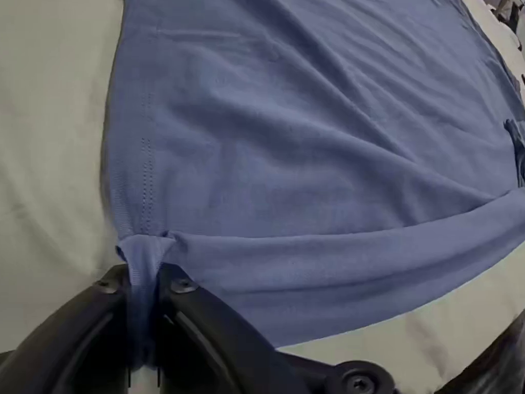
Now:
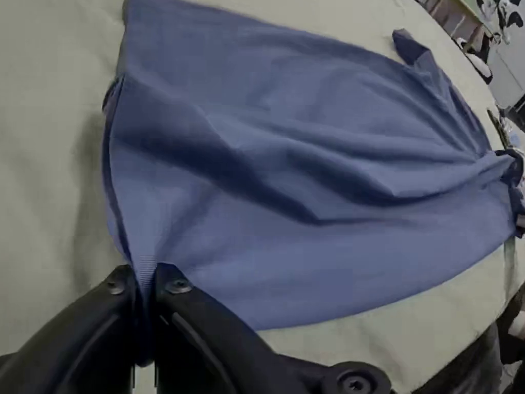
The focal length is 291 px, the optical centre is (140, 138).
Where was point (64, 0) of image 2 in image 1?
out of view
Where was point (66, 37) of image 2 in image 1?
out of view
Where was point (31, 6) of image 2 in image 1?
out of view
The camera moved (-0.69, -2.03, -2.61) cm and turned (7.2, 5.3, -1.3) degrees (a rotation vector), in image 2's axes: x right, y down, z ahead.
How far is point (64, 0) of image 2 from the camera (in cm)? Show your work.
In image 1: out of view, so can't triangulate
Depth: about 27.0 cm
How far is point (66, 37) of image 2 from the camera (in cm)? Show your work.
In image 1: out of view, so can't triangulate
Depth: about 23.5 cm
